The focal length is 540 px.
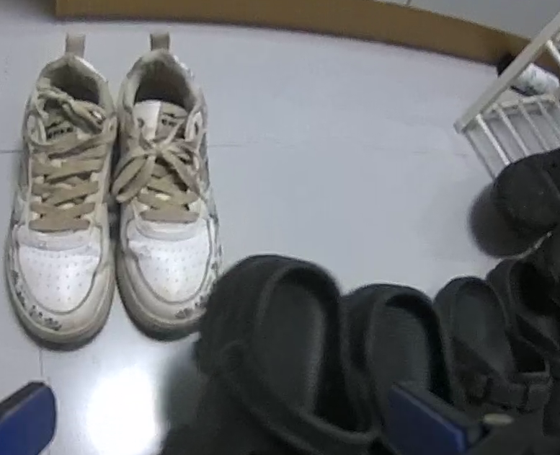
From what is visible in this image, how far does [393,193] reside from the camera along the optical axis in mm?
668

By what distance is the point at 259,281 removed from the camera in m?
0.337

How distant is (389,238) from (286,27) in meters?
0.342

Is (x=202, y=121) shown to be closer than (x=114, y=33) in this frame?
Yes

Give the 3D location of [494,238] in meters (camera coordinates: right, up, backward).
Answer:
(0.298, -0.012, -0.694)

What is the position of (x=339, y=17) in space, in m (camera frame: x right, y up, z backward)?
(0.092, 0.307, -0.736)

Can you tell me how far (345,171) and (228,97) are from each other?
0.173 m

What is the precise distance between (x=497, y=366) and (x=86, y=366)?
0.429 meters

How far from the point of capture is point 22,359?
436mm

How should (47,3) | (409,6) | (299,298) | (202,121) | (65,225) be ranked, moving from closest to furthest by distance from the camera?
(299,298) < (65,225) < (202,121) < (47,3) < (409,6)

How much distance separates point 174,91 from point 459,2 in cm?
48.1

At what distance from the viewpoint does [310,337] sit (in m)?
0.351

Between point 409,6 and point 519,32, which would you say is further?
point 519,32

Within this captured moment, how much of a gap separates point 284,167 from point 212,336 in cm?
32.7

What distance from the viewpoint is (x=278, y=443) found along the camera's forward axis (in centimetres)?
27.3

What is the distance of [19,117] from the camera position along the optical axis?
550mm

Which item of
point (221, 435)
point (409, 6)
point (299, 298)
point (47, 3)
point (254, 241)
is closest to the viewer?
point (221, 435)

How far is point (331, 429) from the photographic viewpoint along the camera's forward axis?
27.3 cm

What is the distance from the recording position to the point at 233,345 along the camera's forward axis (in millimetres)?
316

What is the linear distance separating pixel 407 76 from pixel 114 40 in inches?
17.33

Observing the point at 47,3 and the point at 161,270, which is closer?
the point at 161,270

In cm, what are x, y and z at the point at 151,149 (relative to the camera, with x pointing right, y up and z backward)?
(-11.3, 7.0, -45.9)

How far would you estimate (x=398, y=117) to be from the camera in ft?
2.426
